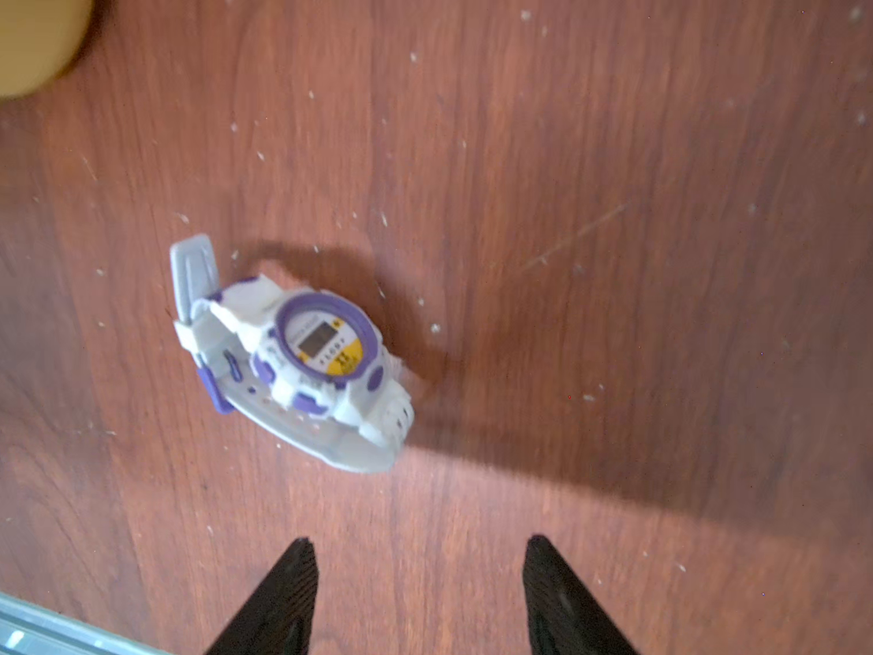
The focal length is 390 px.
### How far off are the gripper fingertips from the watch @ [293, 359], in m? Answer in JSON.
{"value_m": 0.056}

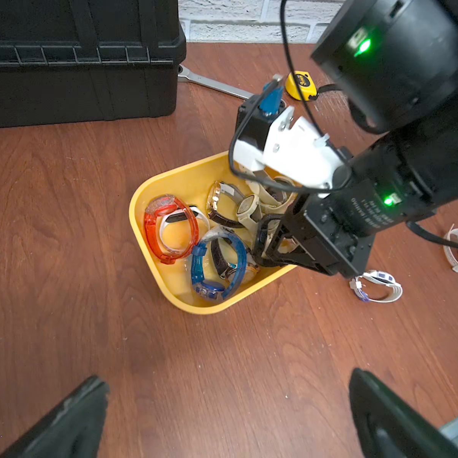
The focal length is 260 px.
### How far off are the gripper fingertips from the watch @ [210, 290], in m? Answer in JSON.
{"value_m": 0.208}

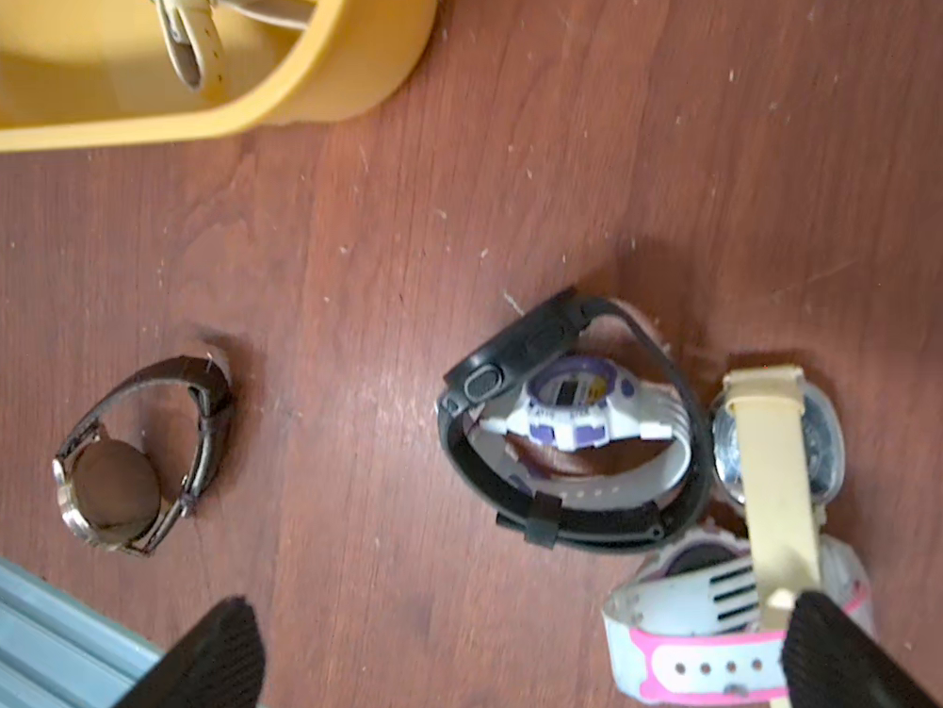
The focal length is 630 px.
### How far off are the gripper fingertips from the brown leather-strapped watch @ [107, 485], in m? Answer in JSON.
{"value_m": 0.215}

